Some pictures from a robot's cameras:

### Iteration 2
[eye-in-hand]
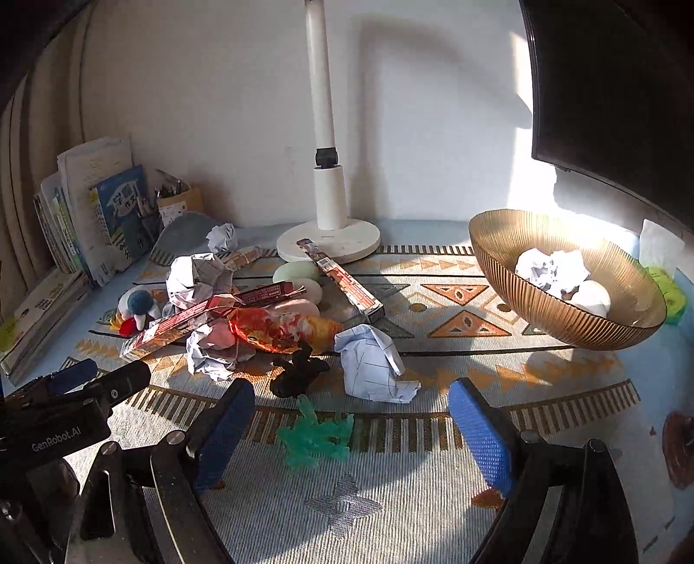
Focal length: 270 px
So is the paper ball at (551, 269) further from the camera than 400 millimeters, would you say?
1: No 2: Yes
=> 1
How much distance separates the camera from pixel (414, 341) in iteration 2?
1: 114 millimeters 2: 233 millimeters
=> 2
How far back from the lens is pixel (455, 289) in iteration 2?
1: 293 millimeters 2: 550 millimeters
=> 1

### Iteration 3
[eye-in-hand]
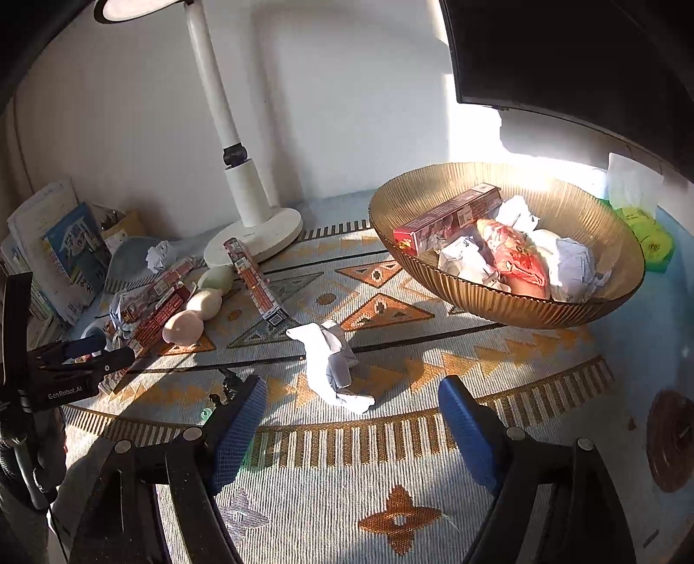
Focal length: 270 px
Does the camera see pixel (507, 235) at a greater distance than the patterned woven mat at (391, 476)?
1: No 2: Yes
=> 2
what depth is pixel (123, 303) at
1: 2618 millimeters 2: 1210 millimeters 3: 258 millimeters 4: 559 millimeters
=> 3
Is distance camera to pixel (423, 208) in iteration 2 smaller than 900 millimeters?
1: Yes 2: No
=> 1
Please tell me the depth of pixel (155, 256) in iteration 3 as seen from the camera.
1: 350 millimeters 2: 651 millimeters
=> 1
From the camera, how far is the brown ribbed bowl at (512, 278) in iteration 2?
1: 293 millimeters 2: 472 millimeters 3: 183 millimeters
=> 3
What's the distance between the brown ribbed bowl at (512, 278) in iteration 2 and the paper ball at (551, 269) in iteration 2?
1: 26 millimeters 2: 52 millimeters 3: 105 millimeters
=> 3
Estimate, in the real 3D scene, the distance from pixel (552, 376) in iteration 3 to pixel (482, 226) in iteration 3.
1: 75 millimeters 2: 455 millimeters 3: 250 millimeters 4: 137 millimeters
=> 4
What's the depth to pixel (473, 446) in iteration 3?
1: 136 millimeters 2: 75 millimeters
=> 2
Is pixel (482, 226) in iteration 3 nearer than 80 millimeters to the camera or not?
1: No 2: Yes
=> 1
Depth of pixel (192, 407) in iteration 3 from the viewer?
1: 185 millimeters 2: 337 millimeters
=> 1
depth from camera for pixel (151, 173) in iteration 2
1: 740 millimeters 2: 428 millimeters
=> 2
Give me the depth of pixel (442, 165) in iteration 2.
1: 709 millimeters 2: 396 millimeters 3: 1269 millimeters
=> 2
